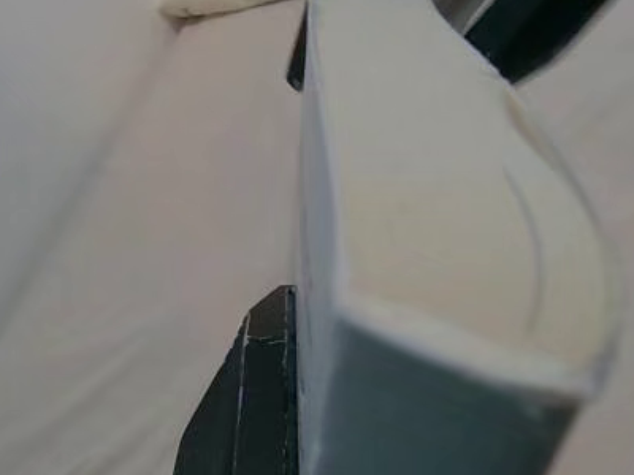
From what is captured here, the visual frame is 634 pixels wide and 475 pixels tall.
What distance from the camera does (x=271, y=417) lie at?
71 mm

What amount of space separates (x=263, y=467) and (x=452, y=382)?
0.091 feet

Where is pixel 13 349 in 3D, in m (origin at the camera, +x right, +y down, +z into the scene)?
(-0.410, 0.151, 0.841)

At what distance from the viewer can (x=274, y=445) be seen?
68mm

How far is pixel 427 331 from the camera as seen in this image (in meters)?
0.04

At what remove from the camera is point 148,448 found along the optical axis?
0.63 metres

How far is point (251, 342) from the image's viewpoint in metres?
0.08

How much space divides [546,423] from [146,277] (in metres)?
0.77

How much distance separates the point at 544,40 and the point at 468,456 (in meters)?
0.11

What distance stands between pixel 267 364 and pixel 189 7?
1.13m

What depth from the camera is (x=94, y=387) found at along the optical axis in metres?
0.73

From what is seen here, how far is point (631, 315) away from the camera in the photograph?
488 millimetres

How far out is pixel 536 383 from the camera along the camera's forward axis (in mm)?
46

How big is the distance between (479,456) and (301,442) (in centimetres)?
2.2

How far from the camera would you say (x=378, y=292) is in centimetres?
4.7

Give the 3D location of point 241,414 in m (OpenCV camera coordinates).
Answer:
(-0.008, 0.020, 0.072)

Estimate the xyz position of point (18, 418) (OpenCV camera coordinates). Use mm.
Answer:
(-363, 222, 760)
